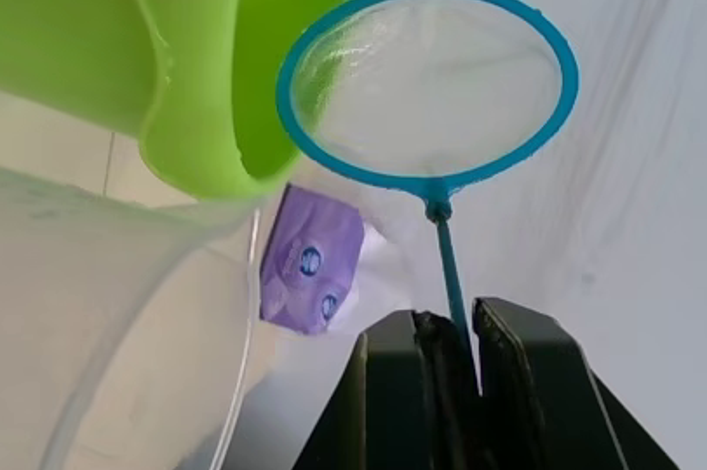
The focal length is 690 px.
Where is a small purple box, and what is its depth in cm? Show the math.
Pixel: (310, 258)
Edge pixels: (289, 326), (330, 199)
Apparent size = sqrt((330 - 289)**2 + (326 - 199)**2) = 133 px
True size ~ 11.9 cm
Distance from the camera = focal length * true size / apparent size = 690 * 11.9 / 133 = 61.7 cm
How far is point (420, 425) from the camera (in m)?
0.065
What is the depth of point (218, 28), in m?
0.156
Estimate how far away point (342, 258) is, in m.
0.625
